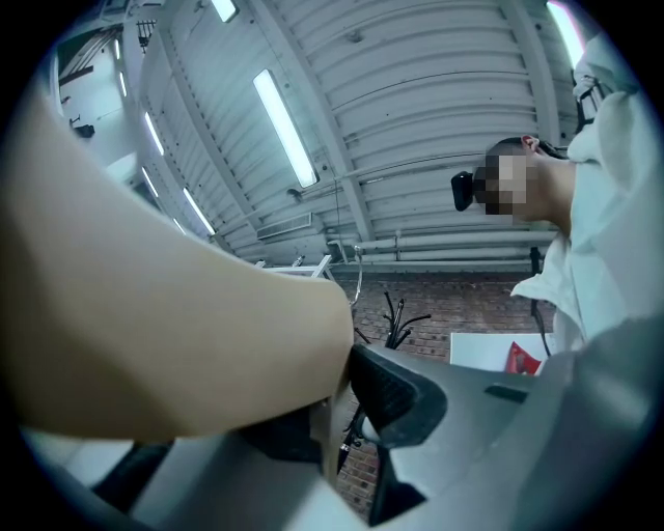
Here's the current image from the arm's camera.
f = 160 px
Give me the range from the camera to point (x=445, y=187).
Around 4.1 feet.

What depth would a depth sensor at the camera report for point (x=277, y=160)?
Its depth is about 5.7 feet.

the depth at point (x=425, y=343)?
Estimated at 3.4 feet.

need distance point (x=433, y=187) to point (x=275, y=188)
About 6.7 feet apart.

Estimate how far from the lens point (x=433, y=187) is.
Maybe 4.3 feet.

